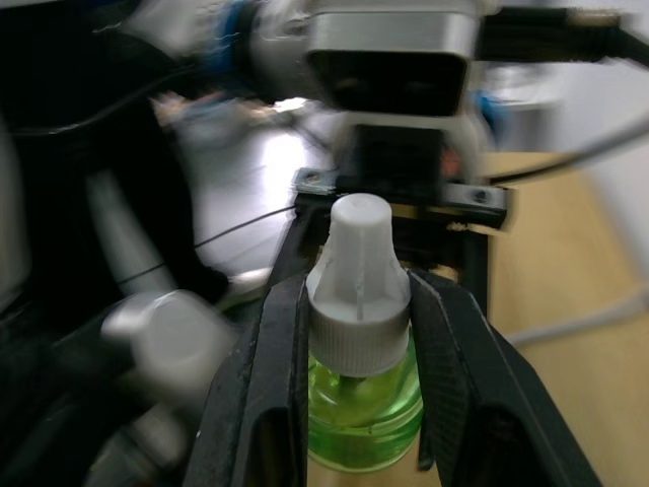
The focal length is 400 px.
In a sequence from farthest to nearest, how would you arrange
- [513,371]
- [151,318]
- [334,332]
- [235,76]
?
[151,318] → [235,76] → [334,332] → [513,371]

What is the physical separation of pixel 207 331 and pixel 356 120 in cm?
27.4

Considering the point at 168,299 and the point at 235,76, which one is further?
the point at 168,299

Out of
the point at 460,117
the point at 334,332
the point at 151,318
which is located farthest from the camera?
the point at 151,318

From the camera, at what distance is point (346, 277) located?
8.9 cm

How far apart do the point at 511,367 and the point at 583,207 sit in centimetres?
46.6

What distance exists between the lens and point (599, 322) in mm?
328

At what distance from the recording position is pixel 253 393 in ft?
0.199

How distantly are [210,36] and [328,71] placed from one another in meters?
0.170

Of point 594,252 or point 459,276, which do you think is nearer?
point 459,276

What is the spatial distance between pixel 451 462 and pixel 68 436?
0.283 metres

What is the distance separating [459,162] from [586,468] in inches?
4.23

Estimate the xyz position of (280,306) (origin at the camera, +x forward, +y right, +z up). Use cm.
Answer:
(7.9, -0.9, -1.3)

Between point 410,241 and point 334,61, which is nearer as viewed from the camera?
point 334,61

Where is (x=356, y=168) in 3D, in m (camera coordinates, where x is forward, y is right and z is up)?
(0.145, 0.012, 0.026)

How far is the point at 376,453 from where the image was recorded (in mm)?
111

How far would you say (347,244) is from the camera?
8.5 centimetres

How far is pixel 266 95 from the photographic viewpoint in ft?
0.851

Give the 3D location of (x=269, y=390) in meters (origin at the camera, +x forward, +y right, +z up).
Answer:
(0.061, -0.008, -0.023)

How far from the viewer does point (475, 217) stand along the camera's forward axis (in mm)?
133

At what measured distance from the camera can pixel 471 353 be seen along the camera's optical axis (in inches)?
2.53

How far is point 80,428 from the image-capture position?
26.7 cm
